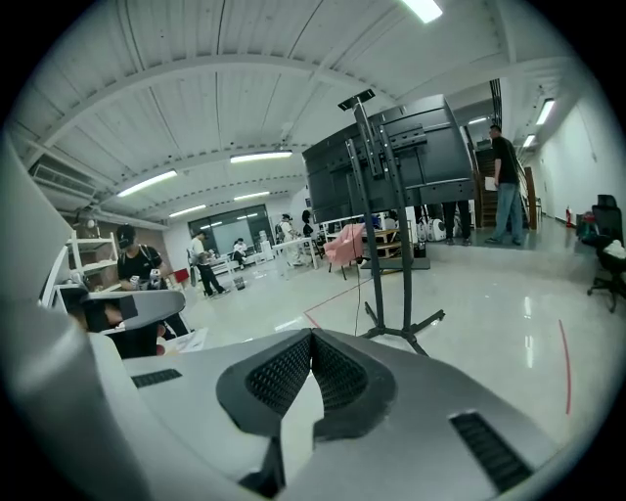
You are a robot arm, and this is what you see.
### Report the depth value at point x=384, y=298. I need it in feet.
5.4 ft

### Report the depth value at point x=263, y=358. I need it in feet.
0.2 ft

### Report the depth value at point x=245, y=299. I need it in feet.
8.5 ft

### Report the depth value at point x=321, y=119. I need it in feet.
7.4 ft

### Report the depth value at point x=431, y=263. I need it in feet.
7.2 ft

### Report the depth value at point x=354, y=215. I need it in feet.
3.4 ft

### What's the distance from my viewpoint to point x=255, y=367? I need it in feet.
0.2 ft

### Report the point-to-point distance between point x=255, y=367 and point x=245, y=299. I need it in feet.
9.6 ft

